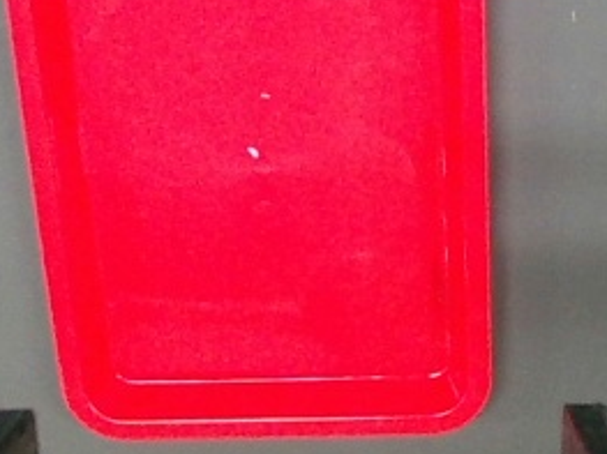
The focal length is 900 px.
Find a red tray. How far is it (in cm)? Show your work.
Location: (252, 58)
Edge pixels: (30, 168), (486, 150)
Size in pixels = sqrt((486 - 30)^2 + (168 - 150)^2) = 456 px
Physical size: about 27.0 cm
Depth = focal length * physical size / size in pixels = 900 * 27.0 / 456 = 53.3 cm
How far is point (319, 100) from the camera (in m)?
0.530
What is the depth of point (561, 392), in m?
0.568
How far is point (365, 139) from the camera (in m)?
0.535
